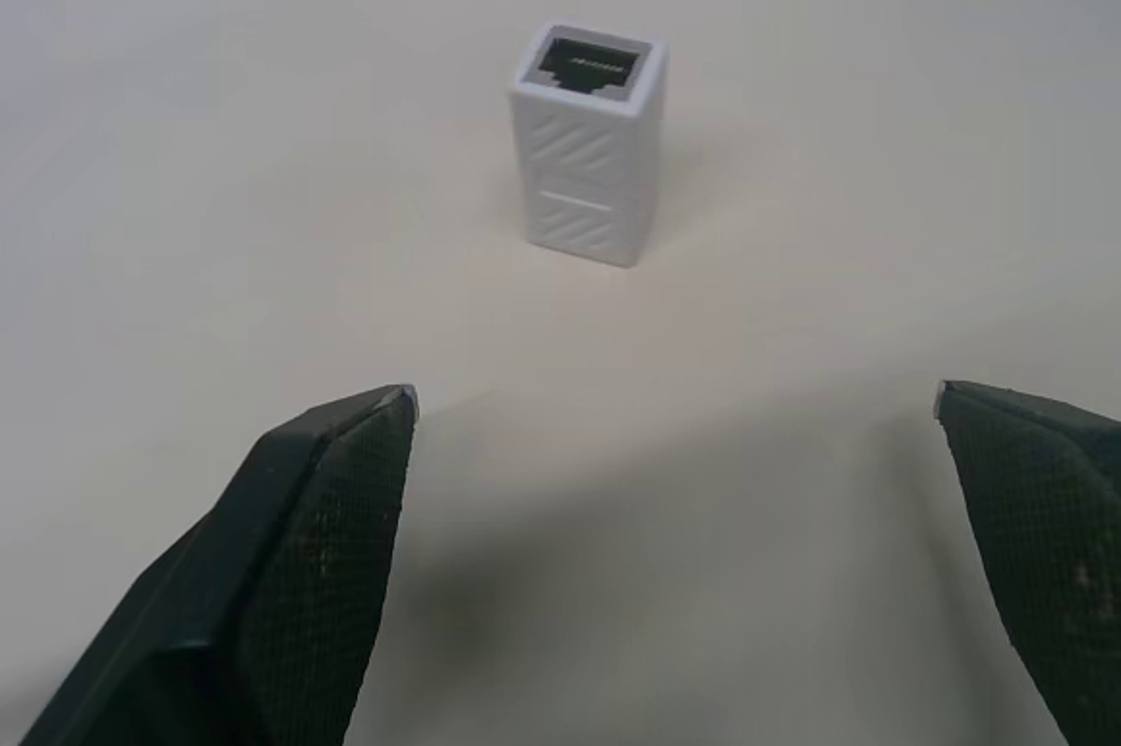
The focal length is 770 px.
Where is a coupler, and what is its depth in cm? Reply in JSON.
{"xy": [586, 142], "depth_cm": 10.9}
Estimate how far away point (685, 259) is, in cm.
13.0
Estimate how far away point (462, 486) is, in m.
0.107
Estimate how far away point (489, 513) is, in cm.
10.5
